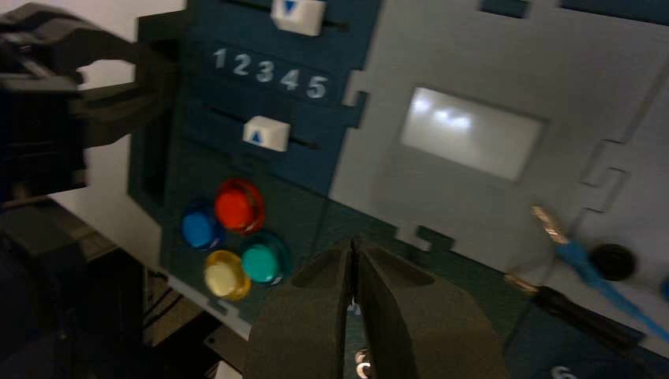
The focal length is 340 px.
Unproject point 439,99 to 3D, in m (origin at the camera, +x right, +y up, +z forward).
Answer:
(0.044, 0.037, 0.139)

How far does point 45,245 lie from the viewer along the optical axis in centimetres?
25.6

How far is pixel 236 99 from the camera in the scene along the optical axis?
0.590ft

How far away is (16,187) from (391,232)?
13.9 cm

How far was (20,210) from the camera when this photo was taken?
0.900ft

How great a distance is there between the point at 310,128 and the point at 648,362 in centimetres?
16.7

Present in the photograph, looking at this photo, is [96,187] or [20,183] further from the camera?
[96,187]

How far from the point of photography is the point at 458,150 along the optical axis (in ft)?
0.460

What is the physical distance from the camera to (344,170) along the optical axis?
163 mm

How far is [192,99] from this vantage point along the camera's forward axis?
193 mm

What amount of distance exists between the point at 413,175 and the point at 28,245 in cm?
29.3

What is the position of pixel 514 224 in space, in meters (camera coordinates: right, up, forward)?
(0.075, -0.015, 0.137)

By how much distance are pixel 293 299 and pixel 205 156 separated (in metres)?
0.141

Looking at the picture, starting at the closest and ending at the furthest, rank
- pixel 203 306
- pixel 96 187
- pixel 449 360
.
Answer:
pixel 449 360 < pixel 203 306 < pixel 96 187

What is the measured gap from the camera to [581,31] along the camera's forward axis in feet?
0.379

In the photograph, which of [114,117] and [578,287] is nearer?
[578,287]

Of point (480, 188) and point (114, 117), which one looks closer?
point (480, 188)

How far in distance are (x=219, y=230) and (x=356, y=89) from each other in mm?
117

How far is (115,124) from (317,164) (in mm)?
101

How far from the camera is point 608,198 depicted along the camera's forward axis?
0.122 metres

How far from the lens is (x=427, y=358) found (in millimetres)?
69

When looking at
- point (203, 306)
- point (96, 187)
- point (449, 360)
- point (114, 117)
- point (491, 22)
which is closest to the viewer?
point (449, 360)

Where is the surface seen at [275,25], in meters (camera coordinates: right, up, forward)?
(-0.028, 0.078, 0.162)
